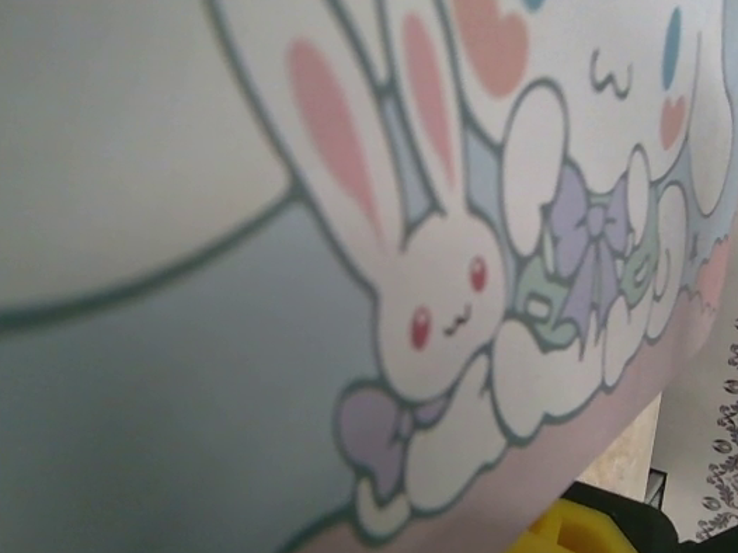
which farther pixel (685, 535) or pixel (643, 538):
pixel (685, 535)
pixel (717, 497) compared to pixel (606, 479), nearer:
pixel (606, 479)
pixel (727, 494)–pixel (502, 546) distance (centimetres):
58.9
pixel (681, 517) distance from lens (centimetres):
55.2
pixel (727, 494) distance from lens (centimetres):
52.7
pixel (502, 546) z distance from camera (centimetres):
6.7
